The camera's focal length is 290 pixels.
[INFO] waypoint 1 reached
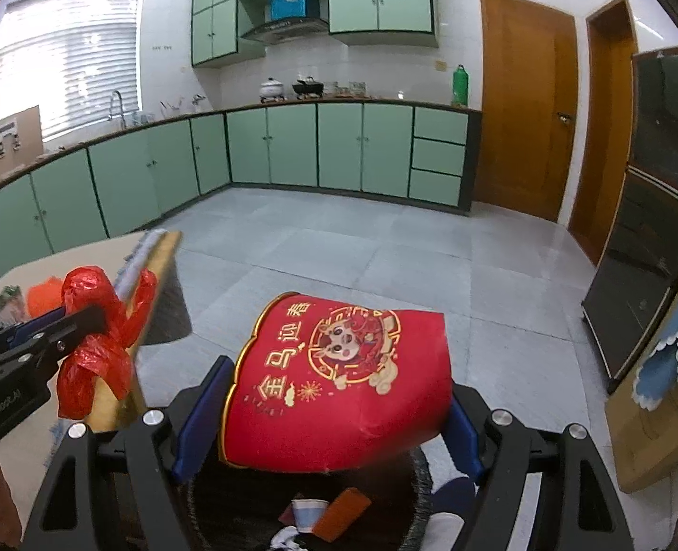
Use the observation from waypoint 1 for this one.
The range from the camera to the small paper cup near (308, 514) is 41.3 centimeters.
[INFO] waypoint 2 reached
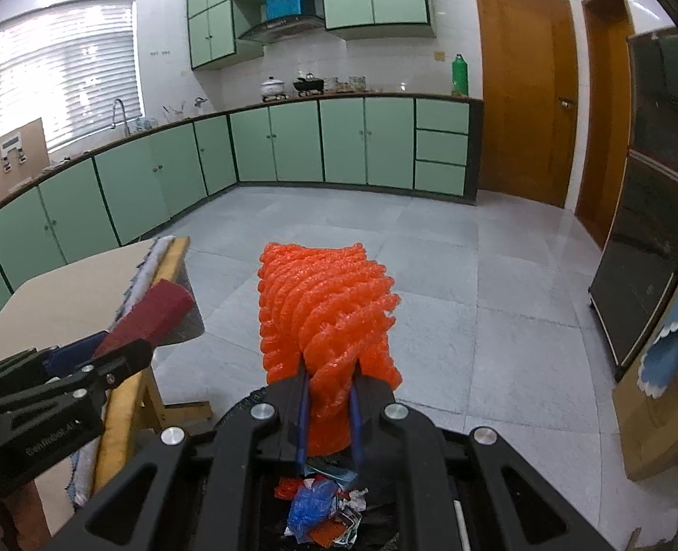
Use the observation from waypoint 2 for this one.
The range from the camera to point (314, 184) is 231.2 centimeters.
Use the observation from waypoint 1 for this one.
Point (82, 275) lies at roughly 11.5 centimeters from the camera.
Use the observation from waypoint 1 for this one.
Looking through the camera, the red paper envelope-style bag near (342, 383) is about 8.8 centimeters away.
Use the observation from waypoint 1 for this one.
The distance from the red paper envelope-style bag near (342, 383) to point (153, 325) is 63.9 centimeters.
